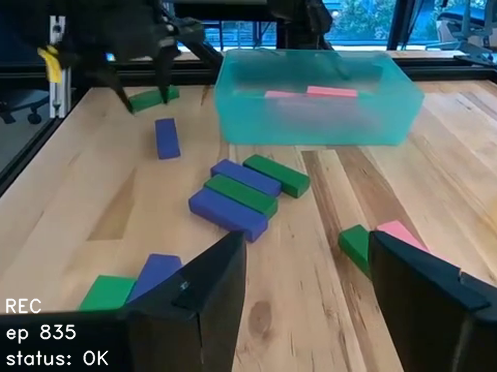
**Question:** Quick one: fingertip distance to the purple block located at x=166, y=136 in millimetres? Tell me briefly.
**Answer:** My estimate: 352 mm.

